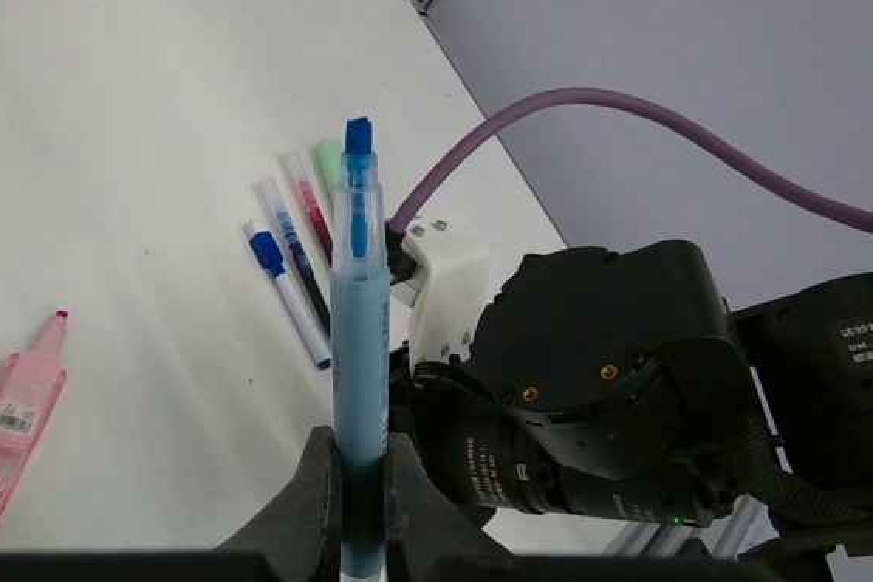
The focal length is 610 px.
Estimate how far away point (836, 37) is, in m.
0.571
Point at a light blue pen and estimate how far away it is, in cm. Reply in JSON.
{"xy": [358, 277], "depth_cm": 10.3}
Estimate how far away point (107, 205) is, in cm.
35.9
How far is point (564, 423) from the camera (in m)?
0.168
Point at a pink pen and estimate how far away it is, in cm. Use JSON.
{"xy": [28, 389], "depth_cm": 27.6}
